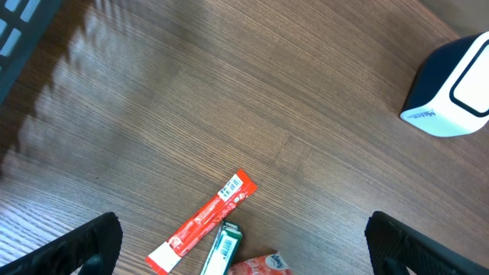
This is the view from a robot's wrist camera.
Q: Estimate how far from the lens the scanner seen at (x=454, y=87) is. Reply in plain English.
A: In camera coordinates, the scanner seen at (x=454, y=87) has a depth of 30.5 cm.
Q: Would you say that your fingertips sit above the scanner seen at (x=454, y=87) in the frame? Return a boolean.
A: False.
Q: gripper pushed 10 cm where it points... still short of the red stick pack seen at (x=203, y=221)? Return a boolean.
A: True
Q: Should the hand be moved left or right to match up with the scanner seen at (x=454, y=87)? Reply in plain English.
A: Measured against the claw, the scanner seen at (x=454, y=87) lies right.
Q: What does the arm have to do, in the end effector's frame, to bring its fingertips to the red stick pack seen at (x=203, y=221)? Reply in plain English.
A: Using the gripper's own axes, the move from the fingertips to the red stick pack seen at (x=203, y=221) is 5.0 cm left, 15.3 cm down and 15.6 cm forward.
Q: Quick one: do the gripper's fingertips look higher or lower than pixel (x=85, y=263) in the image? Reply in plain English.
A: In the image, the gripper's fingertips appear higher than pixel (x=85, y=263).
